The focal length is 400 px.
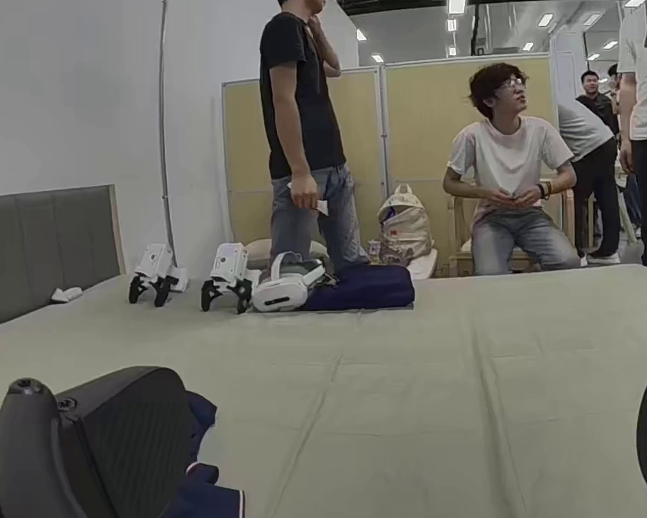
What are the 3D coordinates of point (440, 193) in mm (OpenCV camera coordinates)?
(656, -365, 2173)

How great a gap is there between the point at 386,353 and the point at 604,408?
438 millimetres

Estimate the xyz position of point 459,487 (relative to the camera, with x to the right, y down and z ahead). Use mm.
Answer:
(145, 285, 426)

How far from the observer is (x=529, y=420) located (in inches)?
20.14

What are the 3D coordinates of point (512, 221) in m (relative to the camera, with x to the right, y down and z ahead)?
(0.793, -0.142, 1.568)

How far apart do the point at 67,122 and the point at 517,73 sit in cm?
189.0

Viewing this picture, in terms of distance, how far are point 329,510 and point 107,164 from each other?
65.60 inches

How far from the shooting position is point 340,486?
469mm

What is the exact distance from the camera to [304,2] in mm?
1334

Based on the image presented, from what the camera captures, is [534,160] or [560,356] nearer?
[560,356]

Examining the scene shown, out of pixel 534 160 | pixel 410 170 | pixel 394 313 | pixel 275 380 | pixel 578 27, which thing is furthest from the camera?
pixel 578 27

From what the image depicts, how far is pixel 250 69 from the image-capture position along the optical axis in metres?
2.777

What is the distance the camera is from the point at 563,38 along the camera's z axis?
229.76 inches

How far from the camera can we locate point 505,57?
1842 mm

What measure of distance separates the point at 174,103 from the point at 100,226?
0.866m

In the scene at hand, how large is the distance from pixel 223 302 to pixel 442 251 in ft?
4.641

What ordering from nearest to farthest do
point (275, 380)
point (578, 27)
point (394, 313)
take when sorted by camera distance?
point (275, 380) → point (394, 313) → point (578, 27)

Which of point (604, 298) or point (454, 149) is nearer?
point (604, 298)

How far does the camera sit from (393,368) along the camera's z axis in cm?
75.0

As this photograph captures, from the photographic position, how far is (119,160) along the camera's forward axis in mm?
1685

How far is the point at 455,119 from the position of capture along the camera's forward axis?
6.756 ft

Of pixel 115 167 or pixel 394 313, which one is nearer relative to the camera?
pixel 394 313

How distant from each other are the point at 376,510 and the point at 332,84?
2.218 meters
